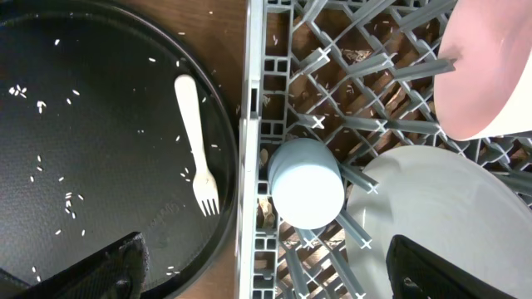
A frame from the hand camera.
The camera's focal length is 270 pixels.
How much does the wrist need to advance for the fingertips to be even with the white fork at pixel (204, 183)? No need to be exact.
19 centimeters forward.
How far is the pink bowl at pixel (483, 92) displaced vertically from the end effector's aim, in the end effector frame? No need to be exact.
You need 3 centimeters up.
What is the lateral distance, with direction, from the gripper tips to the pink bowl? No need to be exact.
About 16 centimeters to the right, I think.
right of the claw: the plate at pixel (442, 203)?
yes
